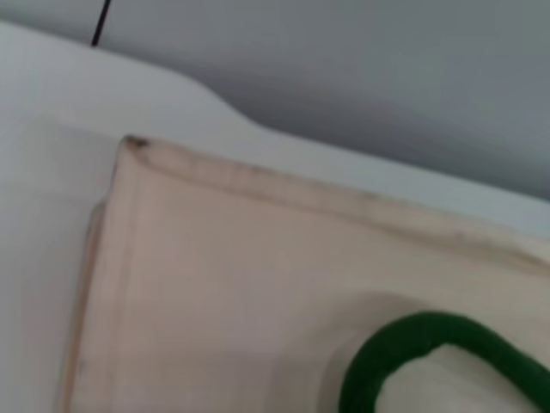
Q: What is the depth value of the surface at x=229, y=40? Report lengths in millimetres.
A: 314
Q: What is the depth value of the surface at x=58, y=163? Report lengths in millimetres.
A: 250
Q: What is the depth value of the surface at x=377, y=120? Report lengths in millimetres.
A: 362
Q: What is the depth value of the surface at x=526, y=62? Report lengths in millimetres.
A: 342
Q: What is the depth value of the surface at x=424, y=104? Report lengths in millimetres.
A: 357
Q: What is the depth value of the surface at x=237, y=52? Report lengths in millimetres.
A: 320
